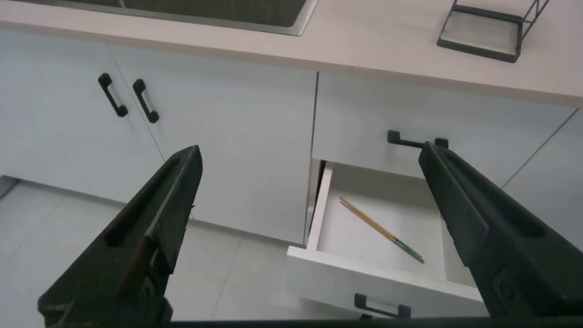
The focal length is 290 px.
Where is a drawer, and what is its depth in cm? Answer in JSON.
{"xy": [496, 128], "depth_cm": 42.1}
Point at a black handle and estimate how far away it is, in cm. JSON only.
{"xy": [104, 78], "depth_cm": 52.5}
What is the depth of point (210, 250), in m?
0.970
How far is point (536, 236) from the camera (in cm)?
7.8
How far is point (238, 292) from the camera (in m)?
0.894
